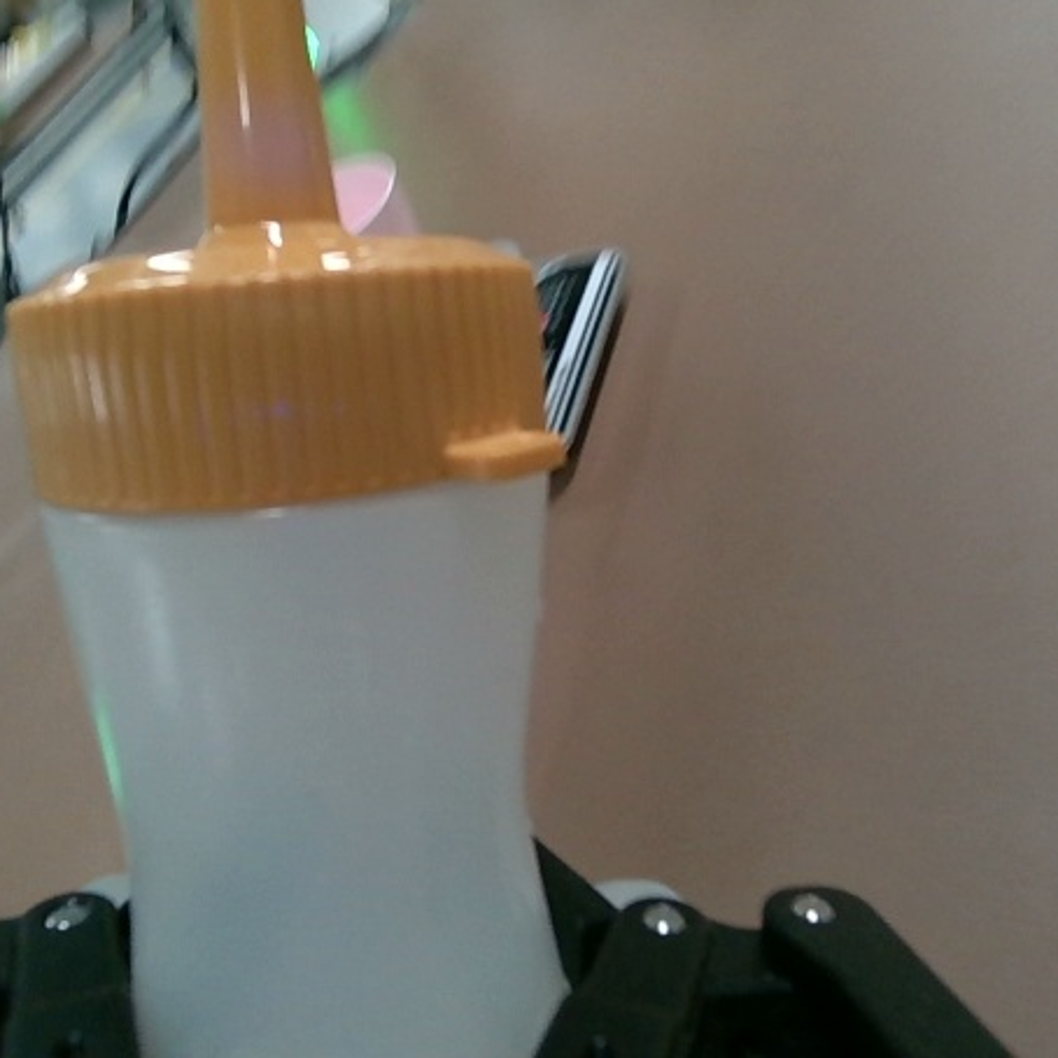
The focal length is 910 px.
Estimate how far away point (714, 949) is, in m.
0.105
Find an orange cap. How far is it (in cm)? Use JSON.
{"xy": [292, 360], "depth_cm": 7.7}
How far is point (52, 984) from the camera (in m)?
0.097
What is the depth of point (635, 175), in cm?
53.4
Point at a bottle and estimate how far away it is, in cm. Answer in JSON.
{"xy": [297, 453], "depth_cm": 7.9}
